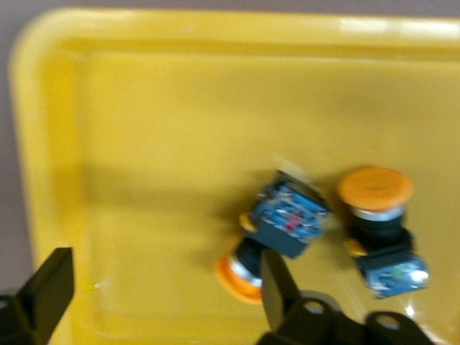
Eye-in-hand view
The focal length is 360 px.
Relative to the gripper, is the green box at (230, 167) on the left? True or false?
No green box in this image
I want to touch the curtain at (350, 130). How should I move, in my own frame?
Not found
